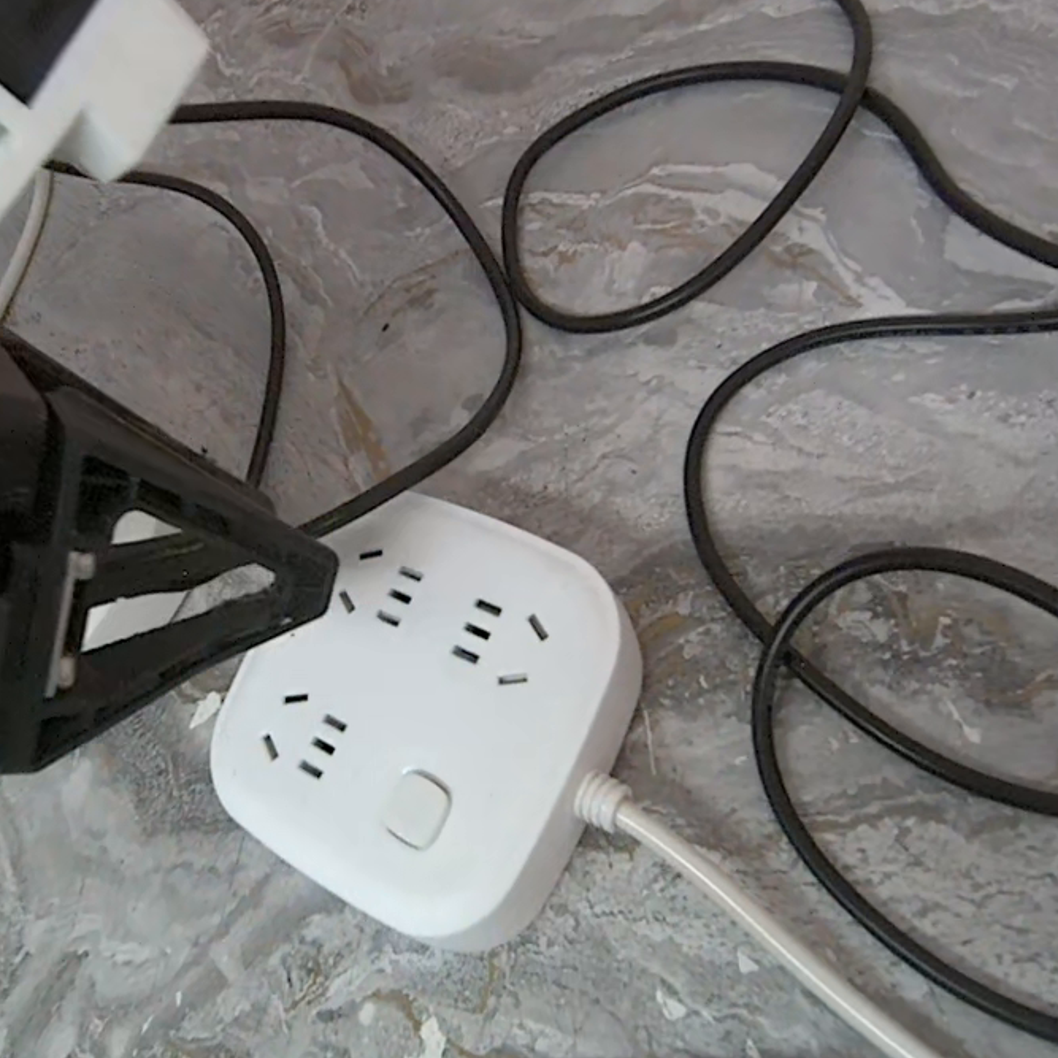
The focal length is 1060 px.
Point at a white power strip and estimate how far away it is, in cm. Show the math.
Pixel: (408, 733)
Edges: (341, 896), (514, 527)
Apparent span = √((514 − 341)² + (896 − 527)²) = 408 px
True span ≈ 9.8 cm
Distance = focal length × true span ÷ apparent span = 1060 × 9.8 ÷ 408 = 25.5 cm
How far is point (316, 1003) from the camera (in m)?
0.285
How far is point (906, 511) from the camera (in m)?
0.268
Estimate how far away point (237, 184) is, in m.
0.435
